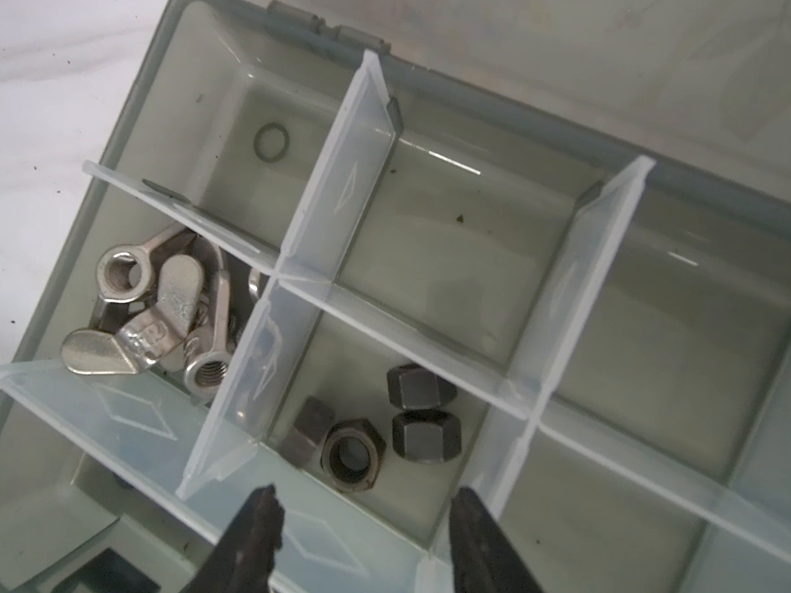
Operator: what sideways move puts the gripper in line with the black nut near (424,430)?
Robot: 2.2 centimeters right
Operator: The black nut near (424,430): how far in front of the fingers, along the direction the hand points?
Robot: 4.0 centimeters
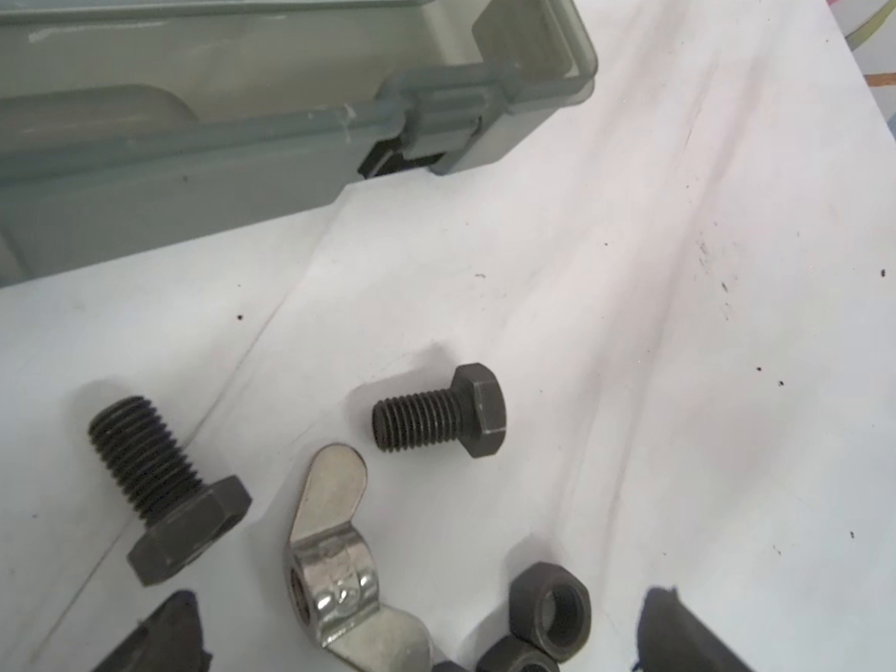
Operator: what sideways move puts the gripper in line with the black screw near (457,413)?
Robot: 1.1 centimeters right
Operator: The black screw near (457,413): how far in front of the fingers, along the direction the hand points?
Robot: 5.1 centimeters
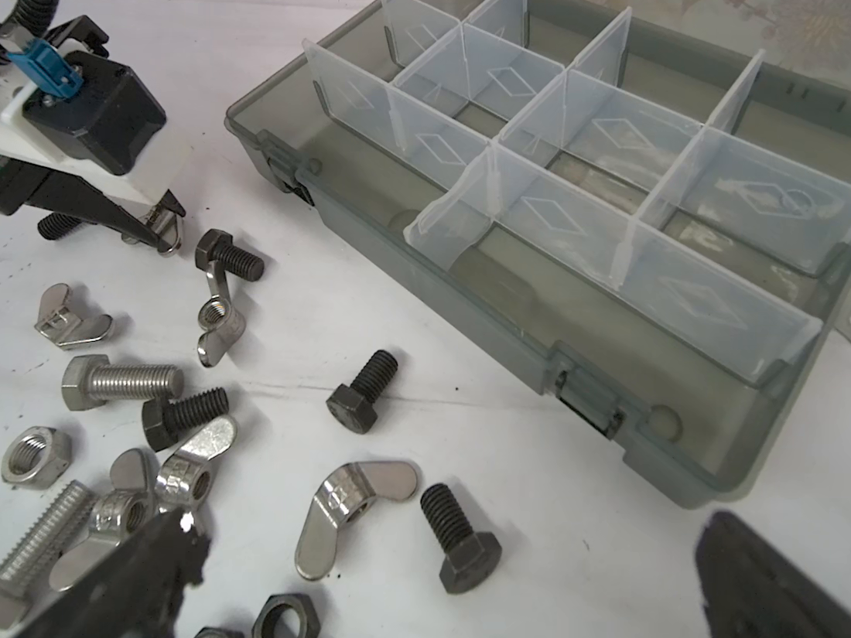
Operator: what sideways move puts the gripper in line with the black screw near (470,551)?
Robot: 1.3 centimeters right
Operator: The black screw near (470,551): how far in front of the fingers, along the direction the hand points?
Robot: 5.8 centimeters
